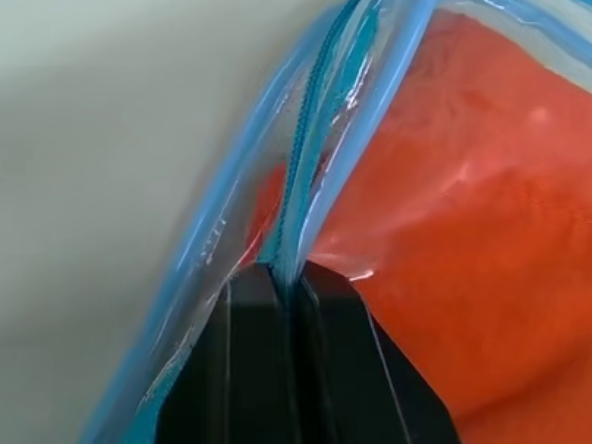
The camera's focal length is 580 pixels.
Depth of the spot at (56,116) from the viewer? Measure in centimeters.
13.8 cm or so.

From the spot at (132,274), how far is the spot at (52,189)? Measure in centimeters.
I'd say 2.8 cm.

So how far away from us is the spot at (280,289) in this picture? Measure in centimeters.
8.2 cm.

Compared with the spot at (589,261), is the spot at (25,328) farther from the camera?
no

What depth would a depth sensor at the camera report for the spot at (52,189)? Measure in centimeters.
Around 13.2 cm.

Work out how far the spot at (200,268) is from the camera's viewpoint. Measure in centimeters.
Maybe 13.4 cm.

